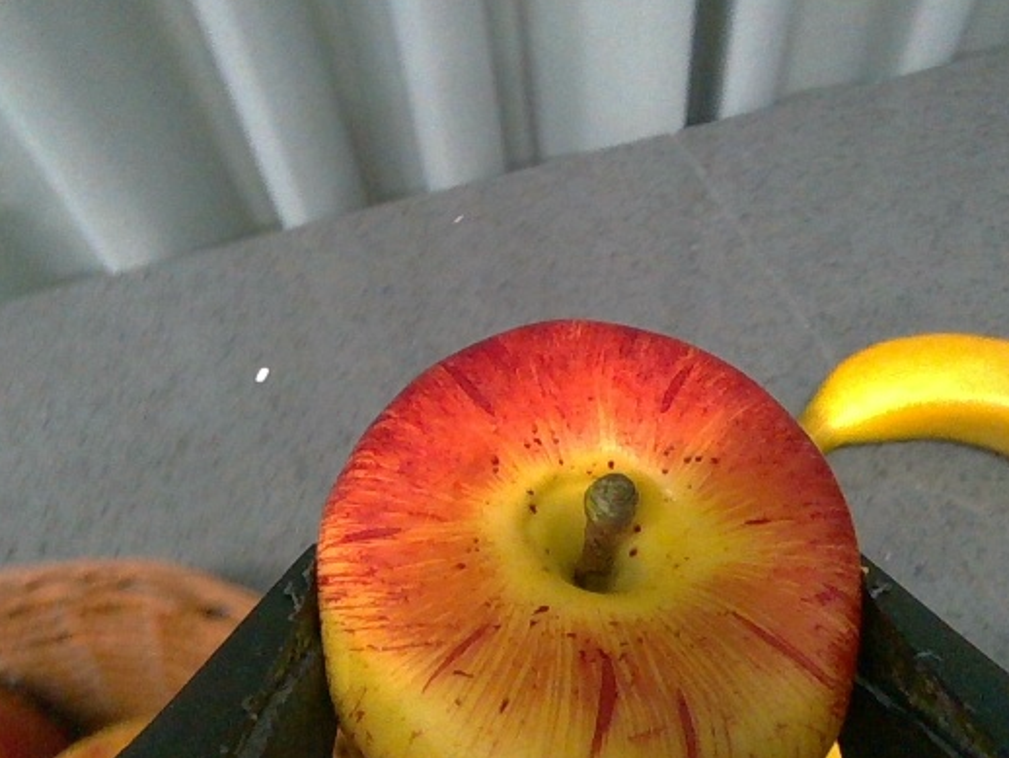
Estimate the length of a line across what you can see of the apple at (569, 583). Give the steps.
Actual size ≈ 5.7 cm
Edge pixels: (318, 583), (859, 583)
Size in the image = 859 − 318 = 541 px
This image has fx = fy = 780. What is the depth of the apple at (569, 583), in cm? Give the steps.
Depth = focal length × actual size ÷ size in the image = 780 × 5.7 ÷ 541 = 8.2 cm
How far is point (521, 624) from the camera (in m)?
0.077
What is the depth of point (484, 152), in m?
0.441
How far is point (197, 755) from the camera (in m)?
0.064
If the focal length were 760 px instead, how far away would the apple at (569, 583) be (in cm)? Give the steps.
Depth = focal length × actual size ÷ size in the image = 760 × 5.7 ÷ 541 = 8.0 cm
